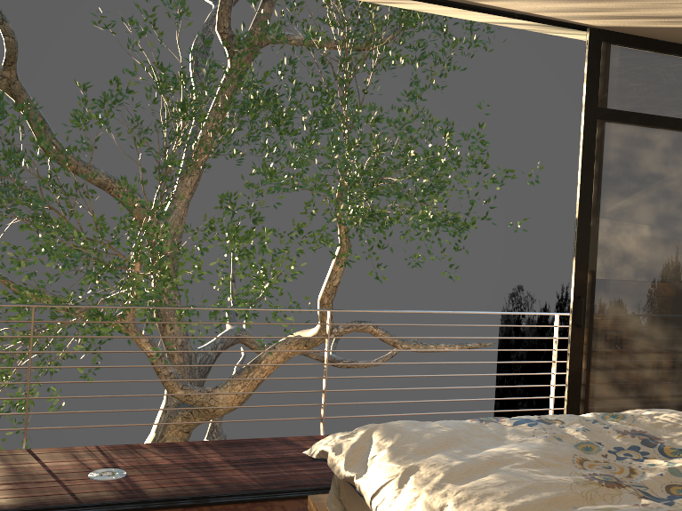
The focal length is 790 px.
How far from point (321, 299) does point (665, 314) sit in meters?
6.32

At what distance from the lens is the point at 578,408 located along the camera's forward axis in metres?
4.26

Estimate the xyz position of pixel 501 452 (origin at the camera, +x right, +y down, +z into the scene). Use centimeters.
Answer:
(52, 65, 257)

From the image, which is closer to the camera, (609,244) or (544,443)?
(544,443)

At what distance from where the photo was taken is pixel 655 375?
4.41 meters

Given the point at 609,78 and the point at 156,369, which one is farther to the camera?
the point at 156,369

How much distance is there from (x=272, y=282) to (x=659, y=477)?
600 cm

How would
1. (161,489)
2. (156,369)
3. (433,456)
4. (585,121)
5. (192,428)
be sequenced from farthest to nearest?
(192,428), (156,369), (585,121), (161,489), (433,456)

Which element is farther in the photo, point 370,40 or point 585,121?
point 370,40

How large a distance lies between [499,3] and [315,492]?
2551 mm

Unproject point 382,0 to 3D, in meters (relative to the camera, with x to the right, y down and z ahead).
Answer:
(0.23, -1.43, 4.35)

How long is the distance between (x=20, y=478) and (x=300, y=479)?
1322mm

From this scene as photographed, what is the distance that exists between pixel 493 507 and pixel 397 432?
73 cm

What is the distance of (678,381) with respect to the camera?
4458 millimetres

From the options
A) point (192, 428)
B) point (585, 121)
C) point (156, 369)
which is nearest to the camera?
point (585, 121)

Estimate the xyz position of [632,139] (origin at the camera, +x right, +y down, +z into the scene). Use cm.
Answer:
(164, -65, 427)

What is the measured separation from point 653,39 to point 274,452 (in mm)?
3171

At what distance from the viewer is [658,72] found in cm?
429

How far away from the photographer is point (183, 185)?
12.6 meters

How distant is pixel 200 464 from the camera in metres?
4.28

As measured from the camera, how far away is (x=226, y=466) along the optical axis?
4.26 m

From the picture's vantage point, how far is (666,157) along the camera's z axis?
434cm

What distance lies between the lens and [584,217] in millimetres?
4202
